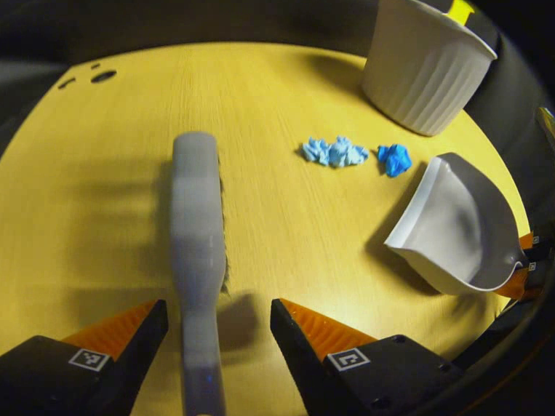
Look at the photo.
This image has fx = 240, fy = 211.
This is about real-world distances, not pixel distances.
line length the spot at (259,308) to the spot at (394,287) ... 13.8 centimeters
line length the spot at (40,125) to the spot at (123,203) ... 24.6 centimeters
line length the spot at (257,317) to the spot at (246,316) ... 0.9 centimeters
